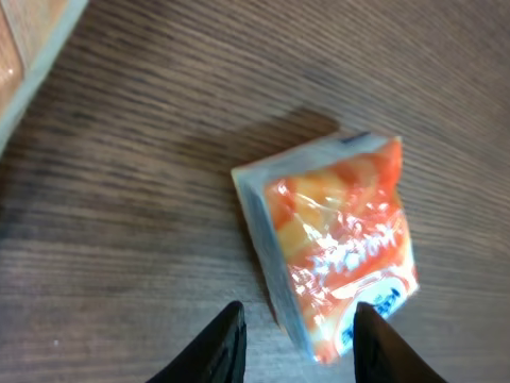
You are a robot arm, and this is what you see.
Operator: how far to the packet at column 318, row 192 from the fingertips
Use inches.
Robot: ~1.4 inches
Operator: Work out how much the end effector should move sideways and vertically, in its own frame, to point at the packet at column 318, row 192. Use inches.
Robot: 0.2 inches to the right; 1.1 inches up
